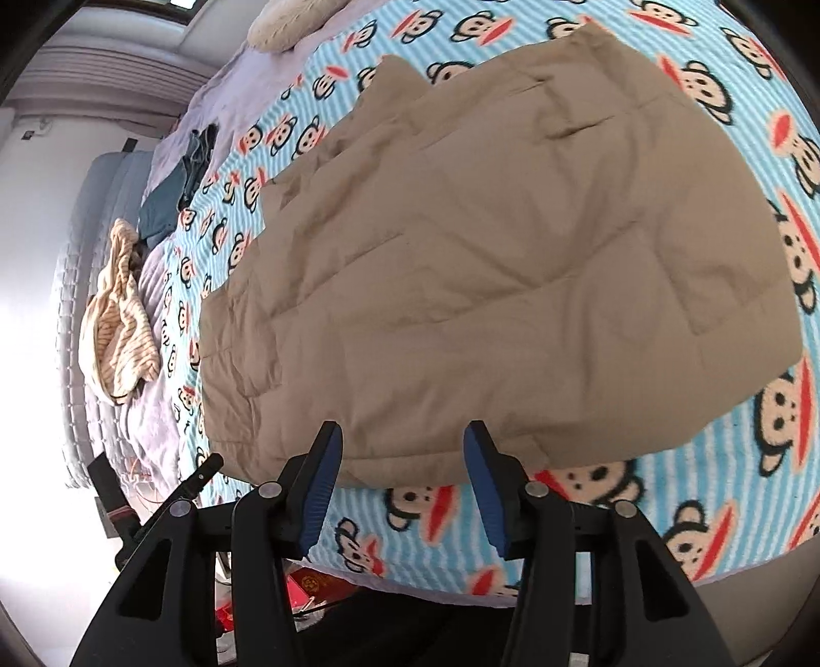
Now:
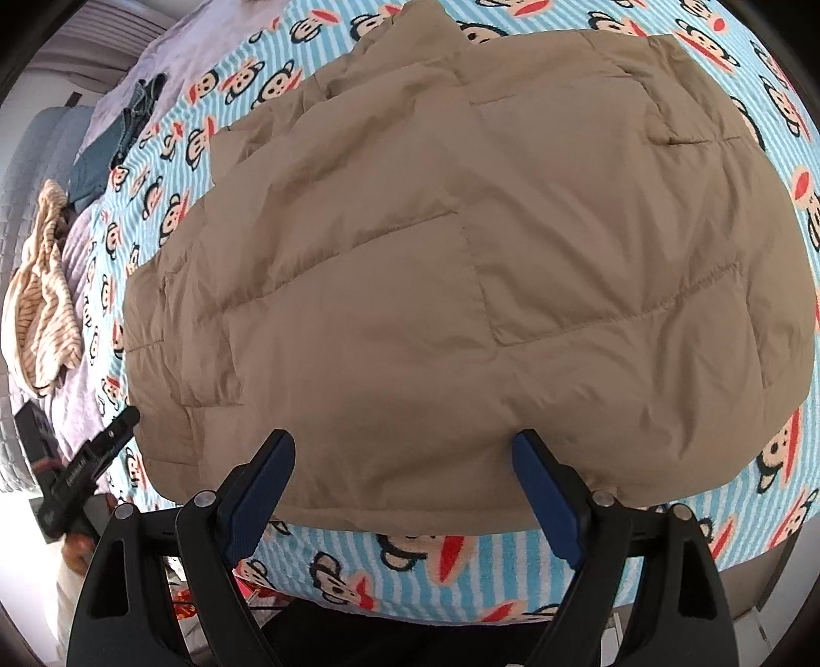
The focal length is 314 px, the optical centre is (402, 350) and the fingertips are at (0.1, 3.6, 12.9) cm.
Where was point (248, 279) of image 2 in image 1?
[286, 294]
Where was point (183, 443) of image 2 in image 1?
[244, 426]
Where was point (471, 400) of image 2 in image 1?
[417, 364]
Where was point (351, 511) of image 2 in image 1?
[349, 462]
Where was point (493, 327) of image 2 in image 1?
[428, 309]
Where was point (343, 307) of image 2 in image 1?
[340, 307]
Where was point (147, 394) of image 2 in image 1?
[218, 389]
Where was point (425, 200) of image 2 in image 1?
[385, 228]
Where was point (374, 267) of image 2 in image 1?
[357, 278]
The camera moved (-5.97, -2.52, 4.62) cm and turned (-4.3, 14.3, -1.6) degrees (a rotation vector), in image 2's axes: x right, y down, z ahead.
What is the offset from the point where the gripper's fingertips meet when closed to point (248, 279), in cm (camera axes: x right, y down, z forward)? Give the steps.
In image 1: (286, 294)
Lens distortion: too large to triangulate
Depth by eye ≈ 15.4 cm
Right of the camera ≈ -8.4 cm
Down from the camera ≈ -3.9 cm
From the fingertips = (right, down, depth) − fingertips = (-8.4, -3.9, 15.4) − (0.1, 3.6, 12.9) = (-8.5, -7.5, 2.5) cm
Between the fingers? no
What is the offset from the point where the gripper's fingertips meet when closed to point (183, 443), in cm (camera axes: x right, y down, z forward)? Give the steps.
In image 1: (244, 426)
Lens distortion: too large to triangulate
Depth by eye ≈ 22.5 cm
Right of the camera ≈ -19.9 cm
Down from the camera ≈ 8.4 cm
From the fingertips = (right, down, depth) − fingertips = (-19.9, 8.4, 22.5) − (0.1, 3.6, 12.9) = (-20.0, 4.8, 9.6) cm
Between the fingers? no
